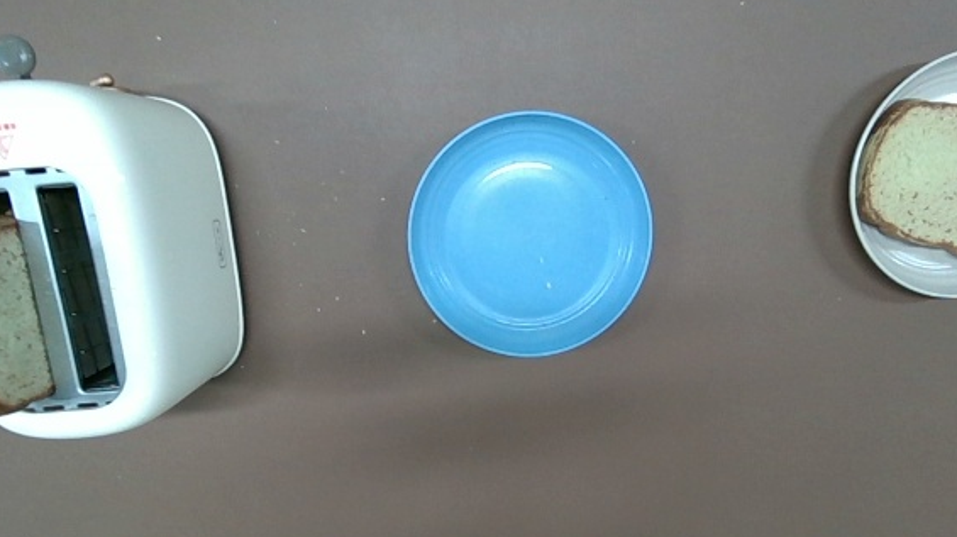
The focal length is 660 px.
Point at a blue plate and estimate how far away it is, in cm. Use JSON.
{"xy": [531, 215], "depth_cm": 54.3}
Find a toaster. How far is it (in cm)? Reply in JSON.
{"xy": [105, 173], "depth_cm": 38.5}
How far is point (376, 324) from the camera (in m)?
0.570
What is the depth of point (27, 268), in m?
0.397
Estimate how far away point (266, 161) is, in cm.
53.8
